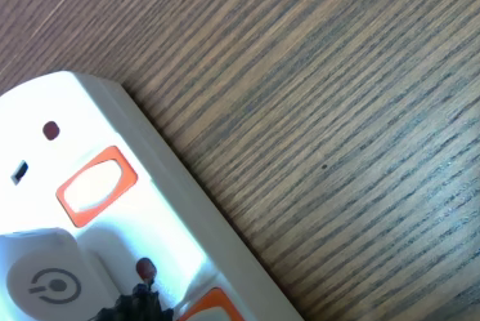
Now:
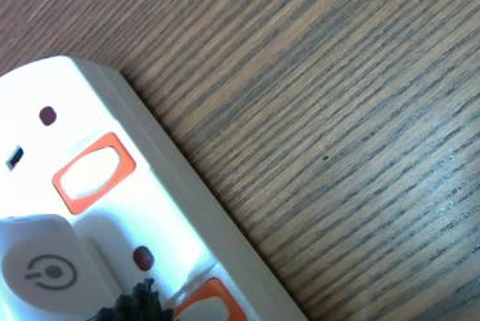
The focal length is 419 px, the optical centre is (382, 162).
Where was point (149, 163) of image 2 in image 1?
[151, 174]
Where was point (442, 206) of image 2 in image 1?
[440, 213]
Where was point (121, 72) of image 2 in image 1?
[123, 86]
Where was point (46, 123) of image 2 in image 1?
[50, 137]
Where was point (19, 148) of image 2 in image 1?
[24, 163]
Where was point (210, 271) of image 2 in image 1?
[212, 281]
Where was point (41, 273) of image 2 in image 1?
[45, 287]
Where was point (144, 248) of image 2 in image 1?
[147, 259]
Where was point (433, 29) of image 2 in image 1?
[428, 36]
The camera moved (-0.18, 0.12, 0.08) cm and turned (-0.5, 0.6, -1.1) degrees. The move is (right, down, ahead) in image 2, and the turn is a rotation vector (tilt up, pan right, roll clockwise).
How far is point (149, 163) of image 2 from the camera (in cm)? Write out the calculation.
Same point in image 1: (151, 174)
Lens distortion: small
With the camera's turn undone = (151, 174) rotated by (0.5, -0.6, 1.1) degrees = (145, 166)
Parallax in x = 145 − 149 = -4 px, too small to triangulate
Estimated depth ≈ 11.6 cm
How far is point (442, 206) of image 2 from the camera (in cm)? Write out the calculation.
Same point in image 1: (440, 213)
Lens distortion: small
With the camera's turn undone = (440, 213) rotated by (0.5, -0.6, 1.1) degrees = (435, 210)
Parallax in x = 435 − 442 = -7 px, too small to triangulate
Estimated depth ≈ 11.1 cm
